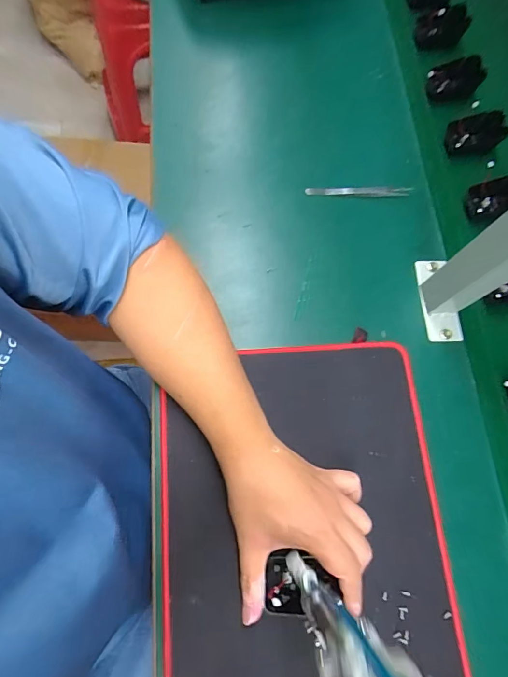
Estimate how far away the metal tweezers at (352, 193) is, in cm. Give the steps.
Edges: (304, 192), (411, 192)
Real size across the view ≈ 13.4 cm
Size in the image = 411 - 304 = 107 px
Focal length ≈ 390 px
Depth = focal length × real size / size in the image = 390 × 13.4 / 107 = 48.8 cm
